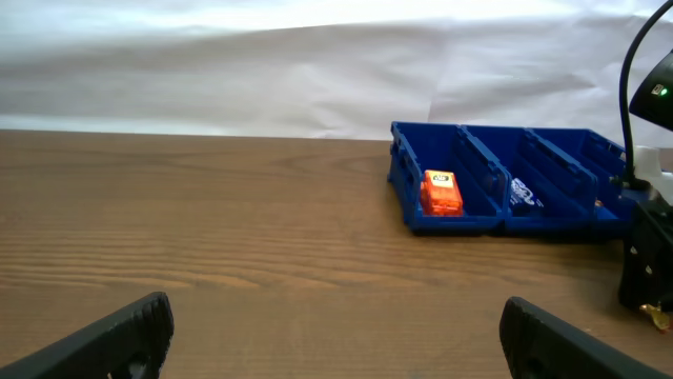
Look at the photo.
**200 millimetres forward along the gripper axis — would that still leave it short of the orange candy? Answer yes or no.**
yes

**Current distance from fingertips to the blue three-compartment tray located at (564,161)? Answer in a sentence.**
I estimate 426 millimetres.

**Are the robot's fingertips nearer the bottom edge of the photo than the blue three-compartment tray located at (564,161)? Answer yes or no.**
Yes.

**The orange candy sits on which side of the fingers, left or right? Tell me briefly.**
Right, that's it.

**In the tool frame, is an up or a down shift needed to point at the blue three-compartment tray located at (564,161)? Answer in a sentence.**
Move the gripper down.

